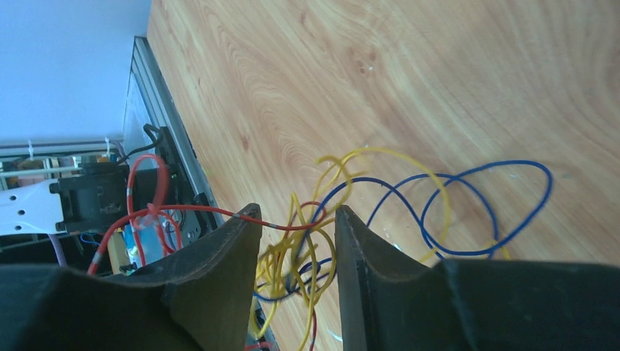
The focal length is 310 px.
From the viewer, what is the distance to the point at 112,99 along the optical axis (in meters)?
0.674

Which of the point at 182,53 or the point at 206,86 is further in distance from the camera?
the point at 182,53

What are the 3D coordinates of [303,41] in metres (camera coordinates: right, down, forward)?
(-0.003, -0.105, 0.249)

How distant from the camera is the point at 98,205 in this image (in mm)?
385

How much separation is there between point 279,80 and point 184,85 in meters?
0.225

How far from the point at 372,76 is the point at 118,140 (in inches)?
29.53

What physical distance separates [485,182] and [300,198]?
0.501 ft

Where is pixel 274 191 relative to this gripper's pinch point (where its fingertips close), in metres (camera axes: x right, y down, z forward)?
(-0.025, -0.001, 0.156)

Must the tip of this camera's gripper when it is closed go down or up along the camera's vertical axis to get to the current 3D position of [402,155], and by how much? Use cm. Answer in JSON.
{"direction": "up", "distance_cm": 2.9}

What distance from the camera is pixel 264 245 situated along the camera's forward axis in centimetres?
33.2

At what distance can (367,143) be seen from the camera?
0.214 m

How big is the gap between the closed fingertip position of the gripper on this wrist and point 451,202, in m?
0.091

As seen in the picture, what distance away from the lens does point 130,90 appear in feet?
2.132

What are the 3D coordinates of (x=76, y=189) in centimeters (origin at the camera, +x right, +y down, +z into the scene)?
(-27.7, 1.8, 37.4)

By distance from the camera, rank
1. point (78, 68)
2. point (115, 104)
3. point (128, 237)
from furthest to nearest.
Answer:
point (128, 237)
point (115, 104)
point (78, 68)

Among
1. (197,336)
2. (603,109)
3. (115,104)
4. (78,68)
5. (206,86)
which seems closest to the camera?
(197,336)

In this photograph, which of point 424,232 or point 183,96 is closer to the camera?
point 424,232

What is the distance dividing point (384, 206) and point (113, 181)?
353 millimetres

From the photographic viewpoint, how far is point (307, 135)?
0.259 m

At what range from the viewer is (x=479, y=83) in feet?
0.512

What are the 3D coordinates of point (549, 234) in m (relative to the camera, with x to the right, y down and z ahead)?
(0.111, 0.028, 0.142)

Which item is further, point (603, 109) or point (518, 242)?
point (518, 242)

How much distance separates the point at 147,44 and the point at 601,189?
26.46 inches

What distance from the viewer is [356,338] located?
73 mm

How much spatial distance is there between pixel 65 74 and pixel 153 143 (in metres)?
0.255

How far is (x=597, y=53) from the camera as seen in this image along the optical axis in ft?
0.403

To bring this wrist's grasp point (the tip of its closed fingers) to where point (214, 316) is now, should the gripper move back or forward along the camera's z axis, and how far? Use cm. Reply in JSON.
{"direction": "back", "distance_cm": 7.4}
